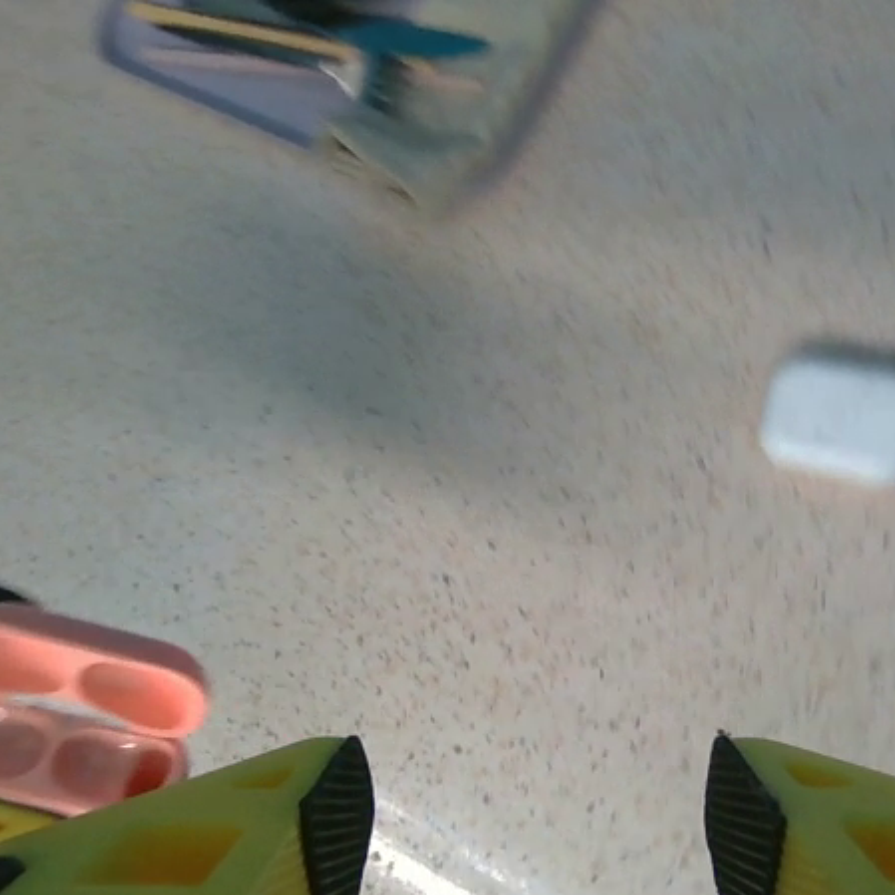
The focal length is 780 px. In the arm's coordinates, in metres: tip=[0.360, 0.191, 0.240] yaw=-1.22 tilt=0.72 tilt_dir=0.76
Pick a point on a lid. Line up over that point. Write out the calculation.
Lid: at (18, 652)
Spot straight below the gripper: (725, 676)
Error right in the picture: about -0.133 m
Error up in the picture: about 0.012 m
Picture right, in the arm's axes = (cos(yaw), sin(yaw)) = (cos(-1.22), sin(-1.22)) = (0.344, -0.939)
Picture up, in the arm's axes = (-sin(yaw), cos(yaw)) = (0.939, 0.344)
Move = error right * picture right + error up * picture up = -0.133 * (0.344, -0.939) + 0.012 * (0.939, 0.344) = (-0.034, 0.129) m
Target = tip + move = (0.360, 0.191) + (-0.034, 0.129) = (0.326, 0.320) m
Length of the move = sqrt((-0.034)^2 + 0.129^2) = 0.133 m
Lined up before moving (within 0.02 m)? 0.133 >= 0.02, so no
